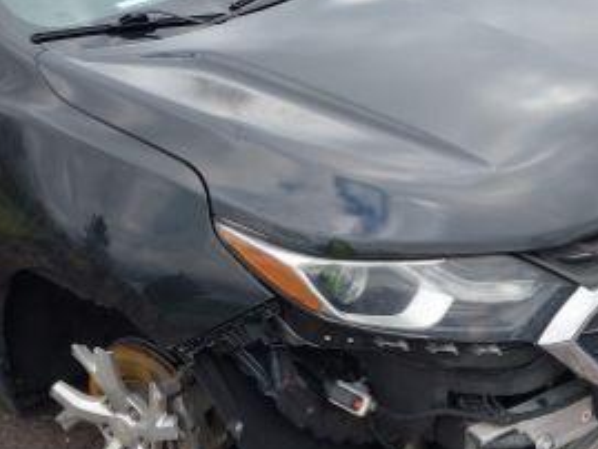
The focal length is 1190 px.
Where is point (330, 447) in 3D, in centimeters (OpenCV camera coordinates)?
(6, 48, 261)

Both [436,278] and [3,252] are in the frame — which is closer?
[436,278]

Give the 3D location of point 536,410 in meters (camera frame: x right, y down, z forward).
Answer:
(0.47, 0.37, 2.46)

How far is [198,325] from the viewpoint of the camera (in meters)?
2.52

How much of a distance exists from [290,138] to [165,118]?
29cm

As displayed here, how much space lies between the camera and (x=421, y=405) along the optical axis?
246 centimetres

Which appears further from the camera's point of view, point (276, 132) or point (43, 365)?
point (43, 365)

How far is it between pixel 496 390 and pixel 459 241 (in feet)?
1.02

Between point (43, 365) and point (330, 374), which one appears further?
point (43, 365)

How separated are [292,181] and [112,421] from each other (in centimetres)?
91

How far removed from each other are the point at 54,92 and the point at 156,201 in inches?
16.8

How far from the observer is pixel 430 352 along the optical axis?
7.79ft

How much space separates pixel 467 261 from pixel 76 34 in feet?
3.74

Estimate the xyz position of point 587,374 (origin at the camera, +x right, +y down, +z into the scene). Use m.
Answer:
(0.56, 0.29, 2.42)

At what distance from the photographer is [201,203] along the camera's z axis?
8.10 ft

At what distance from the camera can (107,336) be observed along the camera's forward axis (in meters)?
2.97

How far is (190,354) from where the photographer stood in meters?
2.59

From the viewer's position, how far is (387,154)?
246cm

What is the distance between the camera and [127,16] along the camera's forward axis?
293 cm

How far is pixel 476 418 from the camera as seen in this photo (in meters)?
2.45

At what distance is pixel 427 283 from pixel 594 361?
0.36 meters
